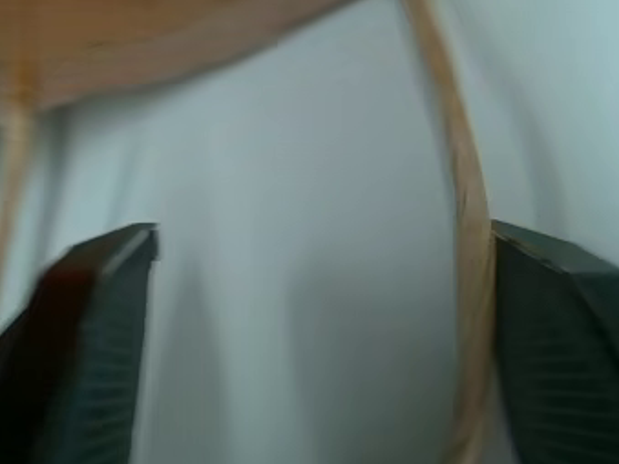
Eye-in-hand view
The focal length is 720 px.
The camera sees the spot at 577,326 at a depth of 74 millimeters.
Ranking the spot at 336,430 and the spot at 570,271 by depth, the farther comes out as the spot at 336,430.
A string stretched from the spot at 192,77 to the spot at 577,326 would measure 100 millimeters.
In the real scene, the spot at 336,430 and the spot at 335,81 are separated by 61 millimeters, point to point.
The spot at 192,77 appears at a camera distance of 149 millimeters.
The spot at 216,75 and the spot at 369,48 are 34 millimeters apart.
